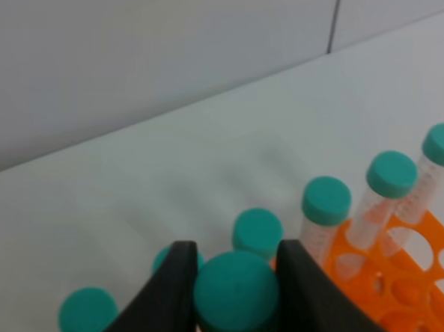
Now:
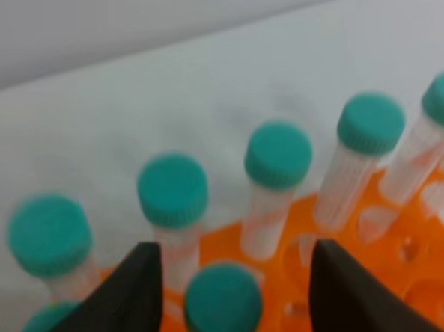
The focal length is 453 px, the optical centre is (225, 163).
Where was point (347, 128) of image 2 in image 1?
[308, 207]
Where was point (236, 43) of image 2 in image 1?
[220, 107]
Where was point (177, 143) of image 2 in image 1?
[174, 206]
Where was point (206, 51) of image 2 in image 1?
[194, 116]
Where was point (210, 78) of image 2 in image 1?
[199, 141]
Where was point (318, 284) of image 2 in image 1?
on the gripper
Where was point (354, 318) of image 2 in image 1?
on the gripper
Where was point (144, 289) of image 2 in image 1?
on the gripper
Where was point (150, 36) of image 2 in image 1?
[144, 108]
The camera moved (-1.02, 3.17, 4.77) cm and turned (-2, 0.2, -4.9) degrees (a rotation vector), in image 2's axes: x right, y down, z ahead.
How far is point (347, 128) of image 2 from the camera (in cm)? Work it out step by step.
Same point in image 1: (308, 207)
Lens distortion: small
Corrected for the turn = (308, 207) rotated by (2, -0.2, 4.9) degrees = (303, 198)
Shift in y = 198 - 128 = 70 px
Pixels from centre = 198 - 163 = 35 px
Depth = (focal length * move down - pixels from centre * move ahead) / shift = (453 * 3.17 - 35 * 4.77) / 70 = (1436.01 - 166.95) / 70 = 1269.06 / 70 = 18.1 cm
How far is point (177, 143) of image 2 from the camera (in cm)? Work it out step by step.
Same point in image 1: (174, 206)
Lens distortion: small
Corrected for the turn = (174, 206) rotated by (2, -0.2, 4.9) degrees = (170, 186)
Shift in y = 186 - 143 = 43 px
Pixels from centre = 186 - 163 = 23 px
Depth = (focal length * move down - pixels from centre * move ahead) / shift = (453 * 3.17 - 23 * 4.77) / 43 = (1436.01 - 109.71) / 43 = 1326.3 / 43 = 30.8 cm
